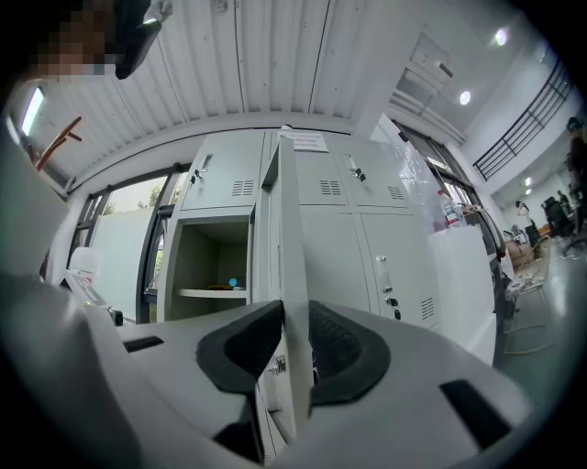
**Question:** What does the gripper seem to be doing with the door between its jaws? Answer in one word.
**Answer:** Moving

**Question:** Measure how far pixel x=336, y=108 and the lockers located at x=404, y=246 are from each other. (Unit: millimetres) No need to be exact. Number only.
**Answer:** 1762

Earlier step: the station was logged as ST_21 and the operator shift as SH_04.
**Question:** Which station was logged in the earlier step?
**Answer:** Station ST_21

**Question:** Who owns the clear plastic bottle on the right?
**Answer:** The photo can't show who owns the bottle.

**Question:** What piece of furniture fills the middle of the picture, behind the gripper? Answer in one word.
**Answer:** Lockers

